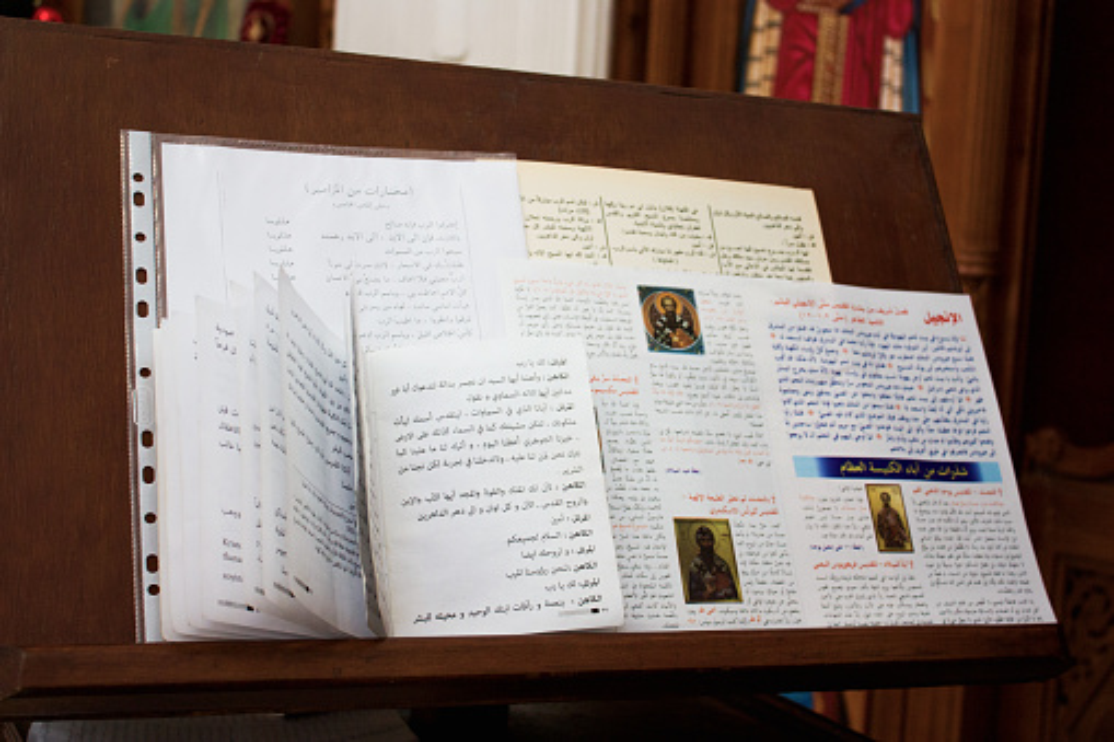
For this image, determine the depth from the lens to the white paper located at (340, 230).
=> 1.176 metres
